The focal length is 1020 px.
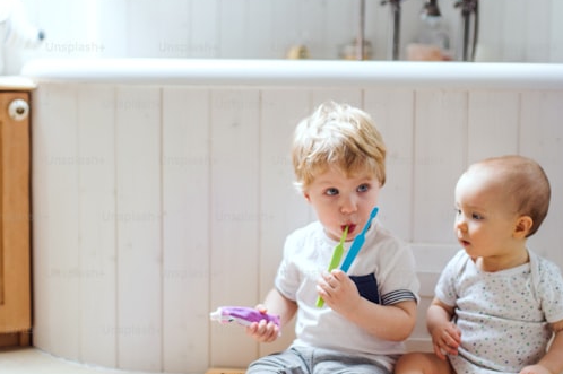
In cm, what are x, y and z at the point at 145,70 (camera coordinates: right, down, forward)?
(-27, -23, 202)

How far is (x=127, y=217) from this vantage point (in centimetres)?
209

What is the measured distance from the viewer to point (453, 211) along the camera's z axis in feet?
6.67

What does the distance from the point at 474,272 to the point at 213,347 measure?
22.7 inches

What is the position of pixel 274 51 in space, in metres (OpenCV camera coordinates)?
(-0.02, -0.42, 3.15)

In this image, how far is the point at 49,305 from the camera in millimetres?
2247

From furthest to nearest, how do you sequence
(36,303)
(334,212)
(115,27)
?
1. (115,27)
2. (36,303)
3. (334,212)

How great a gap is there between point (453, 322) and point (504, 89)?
0.46m

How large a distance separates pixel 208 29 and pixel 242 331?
3.98ft

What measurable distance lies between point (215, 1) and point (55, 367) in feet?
4.33

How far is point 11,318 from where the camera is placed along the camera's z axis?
7.41 ft

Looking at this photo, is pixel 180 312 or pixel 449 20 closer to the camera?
pixel 180 312

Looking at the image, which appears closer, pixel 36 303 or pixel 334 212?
pixel 334 212

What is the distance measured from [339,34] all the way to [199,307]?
1.40m

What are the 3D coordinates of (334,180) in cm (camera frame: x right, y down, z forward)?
(9, -1, 179)

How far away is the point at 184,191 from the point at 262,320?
0.38 meters

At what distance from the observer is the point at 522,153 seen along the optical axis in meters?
2.00

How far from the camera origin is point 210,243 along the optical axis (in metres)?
2.07

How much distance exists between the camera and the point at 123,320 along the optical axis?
2119mm

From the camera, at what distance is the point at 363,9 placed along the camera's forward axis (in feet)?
9.30

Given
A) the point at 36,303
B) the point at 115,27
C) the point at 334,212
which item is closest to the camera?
the point at 334,212

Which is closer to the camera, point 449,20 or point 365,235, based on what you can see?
point 365,235

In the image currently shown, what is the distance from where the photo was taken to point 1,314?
225cm
